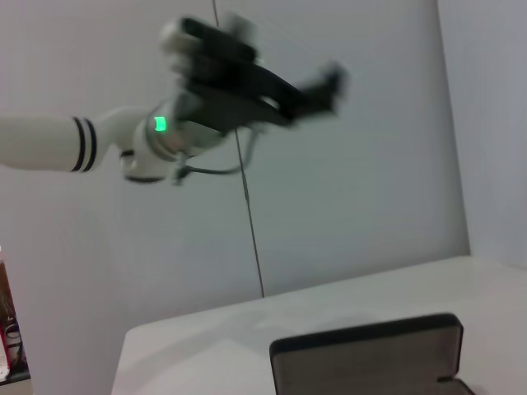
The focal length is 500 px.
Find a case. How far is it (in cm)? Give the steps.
Pixel: (369, 355)
Edge pixels: (269, 353), (460, 353)
Span in pixels = 460 - 269 = 191 px
Real span ~ 16.7 cm
Distance = focal length * real span / span in pixels = 500 * 16.7 / 191 = 43.7 cm
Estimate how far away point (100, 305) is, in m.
0.799
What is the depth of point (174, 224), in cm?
80.7
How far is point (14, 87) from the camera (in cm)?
74.1
